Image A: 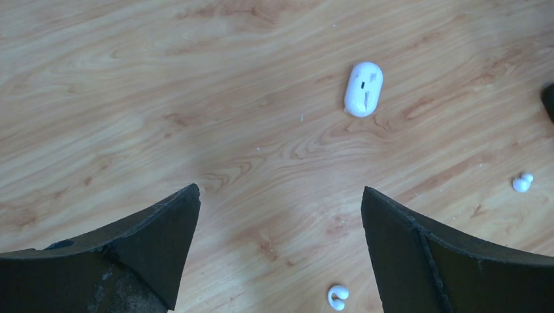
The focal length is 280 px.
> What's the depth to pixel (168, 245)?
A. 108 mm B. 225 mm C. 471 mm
A
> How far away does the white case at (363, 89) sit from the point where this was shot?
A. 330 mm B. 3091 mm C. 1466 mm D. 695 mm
A
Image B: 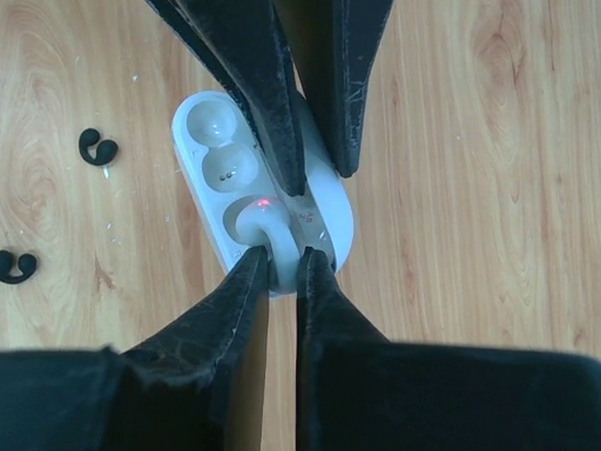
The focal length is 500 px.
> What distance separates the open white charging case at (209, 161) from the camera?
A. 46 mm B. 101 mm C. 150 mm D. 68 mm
C
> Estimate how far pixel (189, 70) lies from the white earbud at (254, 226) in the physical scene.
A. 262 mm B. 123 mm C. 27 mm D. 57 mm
A
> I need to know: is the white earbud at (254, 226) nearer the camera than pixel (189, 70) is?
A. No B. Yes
B
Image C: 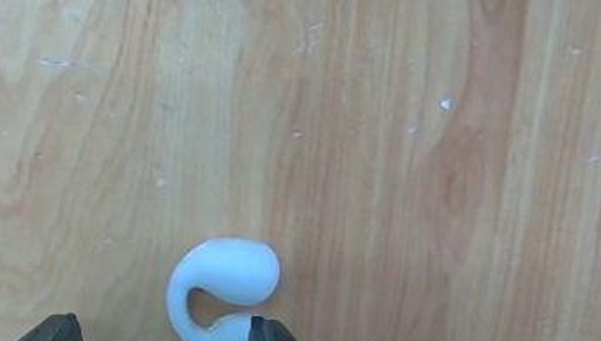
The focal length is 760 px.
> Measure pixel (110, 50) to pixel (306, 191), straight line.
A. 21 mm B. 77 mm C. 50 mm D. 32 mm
C
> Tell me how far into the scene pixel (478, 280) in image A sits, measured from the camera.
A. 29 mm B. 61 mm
B
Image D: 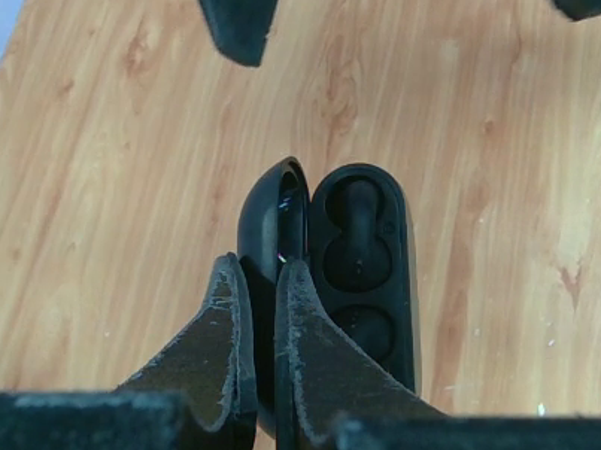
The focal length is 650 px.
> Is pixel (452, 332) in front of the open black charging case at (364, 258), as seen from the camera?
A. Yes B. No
B
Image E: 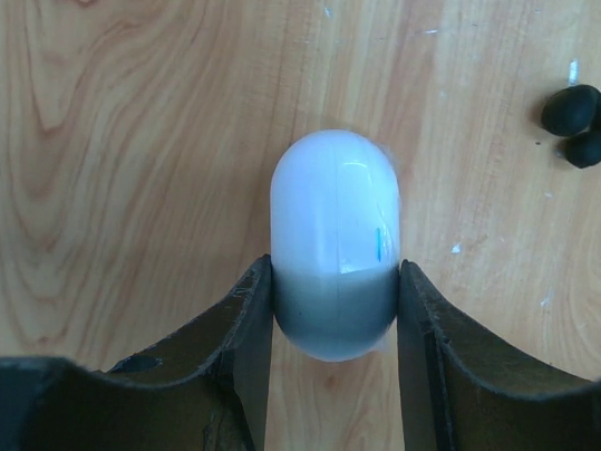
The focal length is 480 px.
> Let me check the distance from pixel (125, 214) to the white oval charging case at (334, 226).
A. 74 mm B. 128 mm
A
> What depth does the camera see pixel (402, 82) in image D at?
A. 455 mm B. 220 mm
A
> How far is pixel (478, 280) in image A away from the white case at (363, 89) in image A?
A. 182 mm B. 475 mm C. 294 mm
C
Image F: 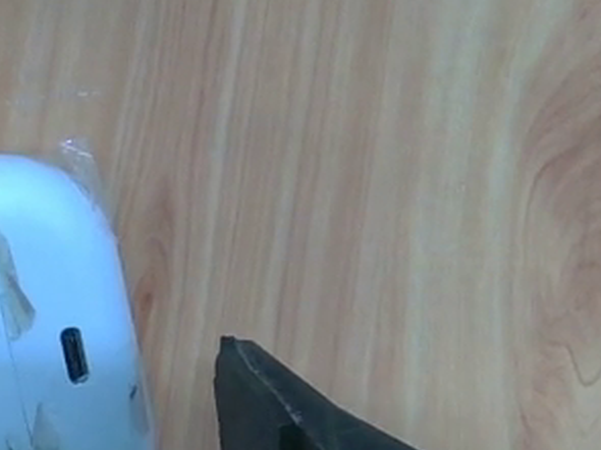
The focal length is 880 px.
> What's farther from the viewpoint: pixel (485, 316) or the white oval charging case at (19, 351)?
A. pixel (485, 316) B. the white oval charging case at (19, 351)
A
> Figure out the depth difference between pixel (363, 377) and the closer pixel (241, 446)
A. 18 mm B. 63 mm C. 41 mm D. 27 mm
B
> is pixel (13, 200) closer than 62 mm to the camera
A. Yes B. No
B
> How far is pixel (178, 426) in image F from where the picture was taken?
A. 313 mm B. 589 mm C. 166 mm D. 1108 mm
C
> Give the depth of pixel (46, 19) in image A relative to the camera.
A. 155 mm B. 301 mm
B
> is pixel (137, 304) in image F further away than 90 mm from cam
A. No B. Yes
B
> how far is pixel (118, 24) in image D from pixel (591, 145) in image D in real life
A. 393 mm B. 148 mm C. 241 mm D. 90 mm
A
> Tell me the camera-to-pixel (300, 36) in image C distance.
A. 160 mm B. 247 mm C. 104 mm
A
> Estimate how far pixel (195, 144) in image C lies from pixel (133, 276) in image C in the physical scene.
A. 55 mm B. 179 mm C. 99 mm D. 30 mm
D
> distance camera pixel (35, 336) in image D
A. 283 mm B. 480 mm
B
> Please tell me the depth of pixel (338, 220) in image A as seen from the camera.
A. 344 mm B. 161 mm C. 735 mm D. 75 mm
A
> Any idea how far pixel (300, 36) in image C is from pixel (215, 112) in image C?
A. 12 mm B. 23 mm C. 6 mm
B
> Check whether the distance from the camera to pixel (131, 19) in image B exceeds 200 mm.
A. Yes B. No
A
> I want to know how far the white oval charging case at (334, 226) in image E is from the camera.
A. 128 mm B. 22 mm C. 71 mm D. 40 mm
A
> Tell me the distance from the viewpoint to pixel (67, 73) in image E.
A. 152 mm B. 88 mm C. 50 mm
A
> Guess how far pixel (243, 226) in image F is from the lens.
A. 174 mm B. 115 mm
A
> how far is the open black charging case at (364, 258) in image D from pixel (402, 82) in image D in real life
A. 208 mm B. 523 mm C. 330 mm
C
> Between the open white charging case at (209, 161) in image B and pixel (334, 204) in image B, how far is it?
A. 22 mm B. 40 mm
B
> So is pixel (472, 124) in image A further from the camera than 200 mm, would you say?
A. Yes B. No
A
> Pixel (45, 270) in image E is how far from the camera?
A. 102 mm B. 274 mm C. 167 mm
C
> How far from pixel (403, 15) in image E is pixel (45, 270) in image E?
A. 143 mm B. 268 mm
A
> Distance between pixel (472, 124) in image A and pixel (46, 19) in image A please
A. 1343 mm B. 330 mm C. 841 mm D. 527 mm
D
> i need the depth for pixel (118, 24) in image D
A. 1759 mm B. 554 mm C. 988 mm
B
